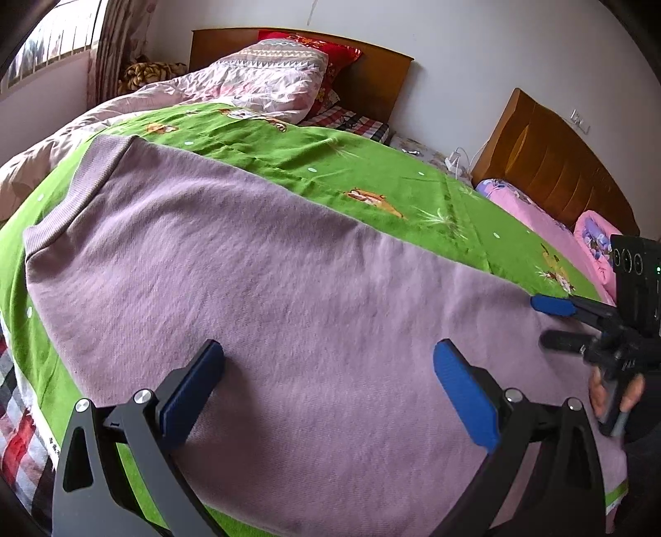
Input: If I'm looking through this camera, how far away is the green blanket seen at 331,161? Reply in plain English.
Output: The depth is 11.8 inches.
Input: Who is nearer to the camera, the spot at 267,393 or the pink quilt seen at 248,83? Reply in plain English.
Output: I'd say the spot at 267,393.
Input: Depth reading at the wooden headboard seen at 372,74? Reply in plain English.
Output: The wooden headboard seen at 372,74 sits about 43.0 inches away.
